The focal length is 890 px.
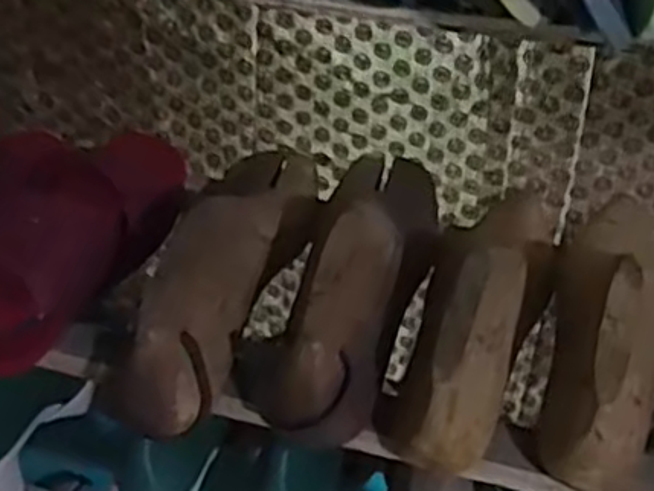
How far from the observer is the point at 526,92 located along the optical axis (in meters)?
0.729

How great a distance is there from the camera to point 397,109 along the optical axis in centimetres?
77.6

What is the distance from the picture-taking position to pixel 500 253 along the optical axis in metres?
0.525

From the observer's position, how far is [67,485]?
100.7cm

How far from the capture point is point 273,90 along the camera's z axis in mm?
807

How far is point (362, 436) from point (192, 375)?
0.099 metres

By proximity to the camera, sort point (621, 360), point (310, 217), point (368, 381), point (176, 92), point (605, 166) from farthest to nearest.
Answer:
point (176, 92) → point (605, 166) → point (310, 217) → point (368, 381) → point (621, 360)

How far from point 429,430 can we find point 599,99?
1.241ft

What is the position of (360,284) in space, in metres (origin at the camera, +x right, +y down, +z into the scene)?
(0.019, 0.021, 0.490)

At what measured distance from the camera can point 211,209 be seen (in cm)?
51.6

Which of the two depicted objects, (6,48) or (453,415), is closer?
(453,415)

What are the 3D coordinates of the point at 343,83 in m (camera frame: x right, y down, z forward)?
(0.015, -0.142, 0.777)

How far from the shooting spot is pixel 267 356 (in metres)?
0.496

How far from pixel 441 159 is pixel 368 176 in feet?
0.484

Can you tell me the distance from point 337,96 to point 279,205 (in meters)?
0.225

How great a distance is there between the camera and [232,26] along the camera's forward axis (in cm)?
78.5

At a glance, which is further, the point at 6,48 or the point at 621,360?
the point at 6,48

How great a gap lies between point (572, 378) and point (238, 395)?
0.187 meters

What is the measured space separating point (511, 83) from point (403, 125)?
103mm

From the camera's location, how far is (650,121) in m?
0.704

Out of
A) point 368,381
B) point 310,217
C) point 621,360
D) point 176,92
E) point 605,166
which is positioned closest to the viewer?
point 621,360

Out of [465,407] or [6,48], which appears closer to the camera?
[465,407]
